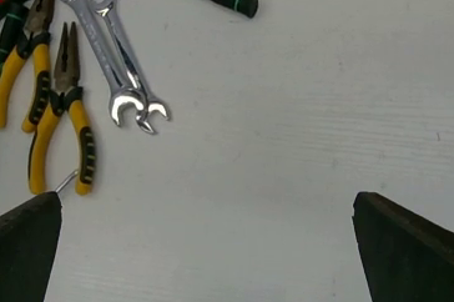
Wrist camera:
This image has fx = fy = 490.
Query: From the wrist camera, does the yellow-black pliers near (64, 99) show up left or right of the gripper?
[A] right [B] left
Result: [B] left
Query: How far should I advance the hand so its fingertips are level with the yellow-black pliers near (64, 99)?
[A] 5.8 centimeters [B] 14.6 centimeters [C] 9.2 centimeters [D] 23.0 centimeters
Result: [D] 23.0 centimeters
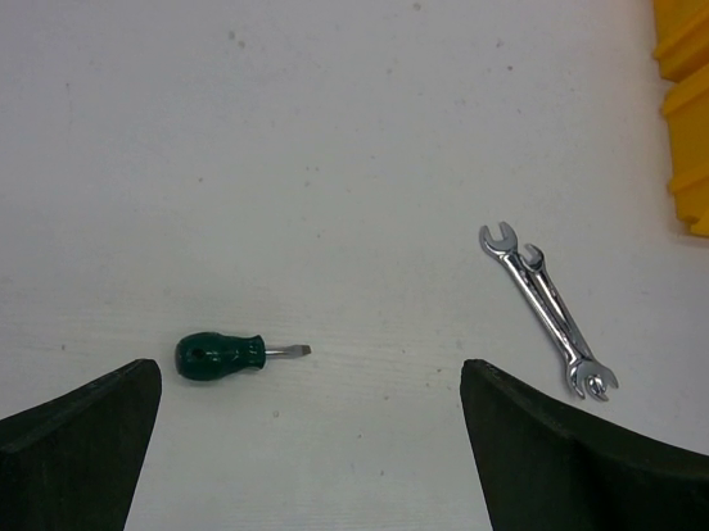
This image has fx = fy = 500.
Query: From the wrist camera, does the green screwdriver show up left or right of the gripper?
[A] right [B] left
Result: [B] left
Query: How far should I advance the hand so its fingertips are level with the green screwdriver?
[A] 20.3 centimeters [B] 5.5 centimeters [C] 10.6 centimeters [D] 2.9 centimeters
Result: [C] 10.6 centimeters
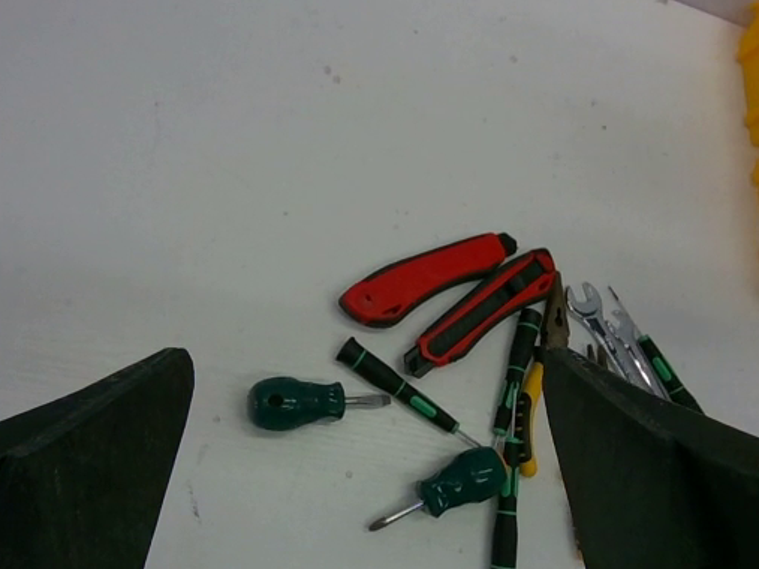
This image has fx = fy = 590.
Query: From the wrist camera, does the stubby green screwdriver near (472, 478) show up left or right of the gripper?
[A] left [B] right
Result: [B] right
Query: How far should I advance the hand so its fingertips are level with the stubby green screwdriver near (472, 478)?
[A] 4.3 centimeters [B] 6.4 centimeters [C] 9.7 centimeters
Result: [B] 6.4 centimeters
